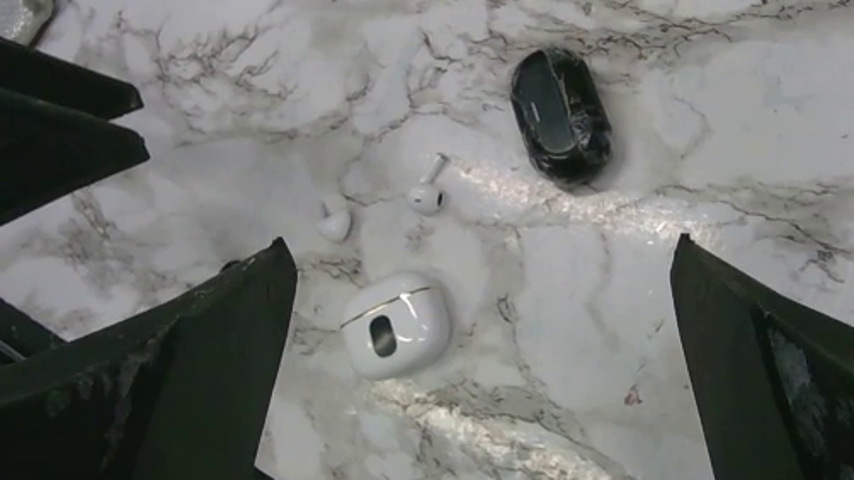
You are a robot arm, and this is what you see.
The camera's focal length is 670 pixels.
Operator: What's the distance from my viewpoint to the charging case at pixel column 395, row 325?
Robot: 30 centimetres
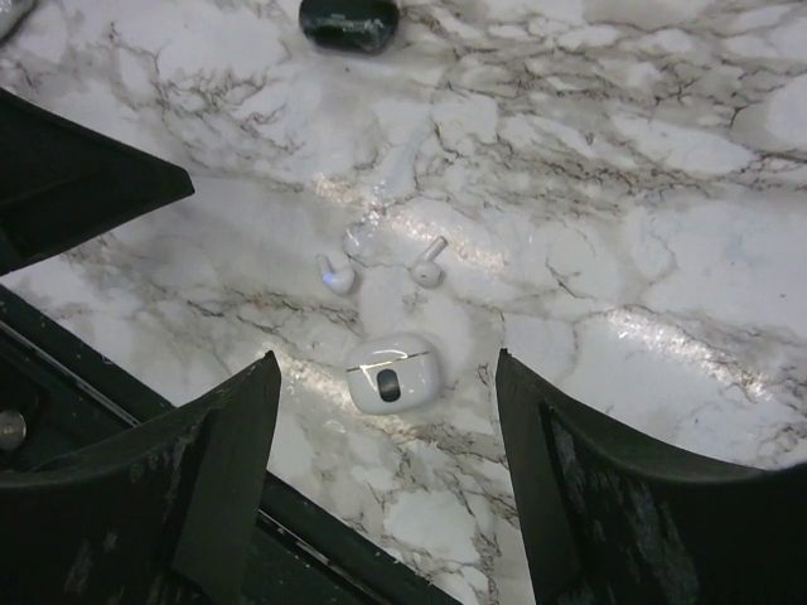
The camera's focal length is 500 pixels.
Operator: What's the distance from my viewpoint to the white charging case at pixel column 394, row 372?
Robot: 28 centimetres
